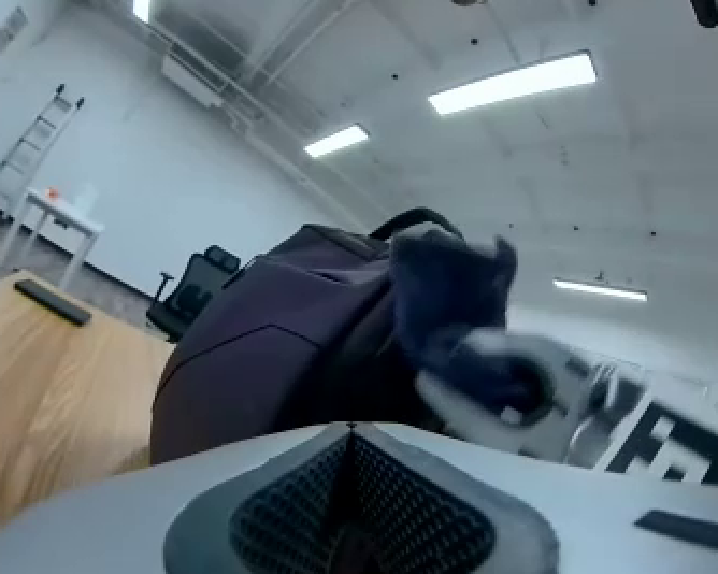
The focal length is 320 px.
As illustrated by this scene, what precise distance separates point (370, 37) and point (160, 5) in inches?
112.25

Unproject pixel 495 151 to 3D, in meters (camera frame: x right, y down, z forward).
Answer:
(1.702, -1.661, 3.677)

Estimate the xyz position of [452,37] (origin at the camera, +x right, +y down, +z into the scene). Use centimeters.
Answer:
(86.9, -225.1, 243.6)

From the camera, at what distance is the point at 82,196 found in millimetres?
2366

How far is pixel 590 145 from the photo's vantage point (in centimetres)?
285.2

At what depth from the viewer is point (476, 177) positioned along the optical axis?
4320 millimetres

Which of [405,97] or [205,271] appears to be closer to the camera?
[205,271]

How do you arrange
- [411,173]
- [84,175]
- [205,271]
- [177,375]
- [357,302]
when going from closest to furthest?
[357,302], [177,375], [205,271], [84,175], [411,173]

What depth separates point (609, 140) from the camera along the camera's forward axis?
2.67 m

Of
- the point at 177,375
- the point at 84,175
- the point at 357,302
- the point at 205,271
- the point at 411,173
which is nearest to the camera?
the point at 357,302

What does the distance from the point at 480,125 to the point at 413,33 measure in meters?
1.33

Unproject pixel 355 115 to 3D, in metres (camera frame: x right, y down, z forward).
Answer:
(-0.034, -2.350, 4.099)

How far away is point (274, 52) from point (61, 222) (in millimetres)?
3071

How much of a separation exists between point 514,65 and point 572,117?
2.662ft

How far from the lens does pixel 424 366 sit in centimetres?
21.6

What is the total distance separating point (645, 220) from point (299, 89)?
192.43 inches

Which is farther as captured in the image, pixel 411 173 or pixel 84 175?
pixel 411 173

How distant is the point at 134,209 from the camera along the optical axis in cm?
379.6

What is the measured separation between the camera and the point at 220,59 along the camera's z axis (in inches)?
145.31

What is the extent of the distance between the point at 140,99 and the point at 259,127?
174.7 centimetres

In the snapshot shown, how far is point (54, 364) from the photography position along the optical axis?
0.37 metres

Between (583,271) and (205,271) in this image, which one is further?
(583,271)

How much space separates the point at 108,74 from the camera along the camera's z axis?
3.20 meters
